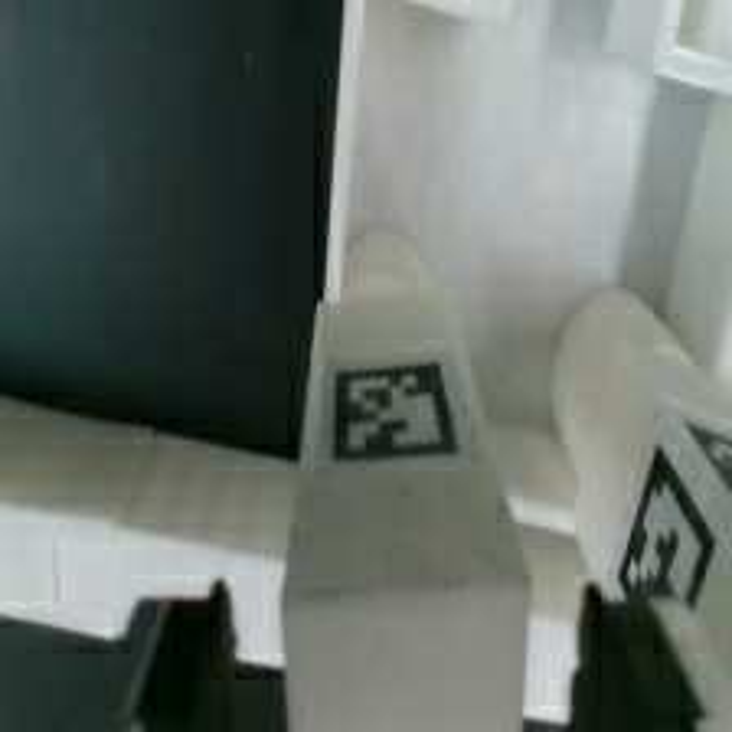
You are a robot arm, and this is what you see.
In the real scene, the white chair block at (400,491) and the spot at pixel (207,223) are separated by 4 inches, point to point.
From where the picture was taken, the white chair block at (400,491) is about 3 inches away.
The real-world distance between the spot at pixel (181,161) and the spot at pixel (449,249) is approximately 3 inches.
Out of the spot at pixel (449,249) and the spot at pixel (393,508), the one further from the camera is the spot at pixel (449,249).
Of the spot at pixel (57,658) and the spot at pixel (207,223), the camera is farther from the spot at pixel (57,658).
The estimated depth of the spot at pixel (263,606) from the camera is 5 inches.
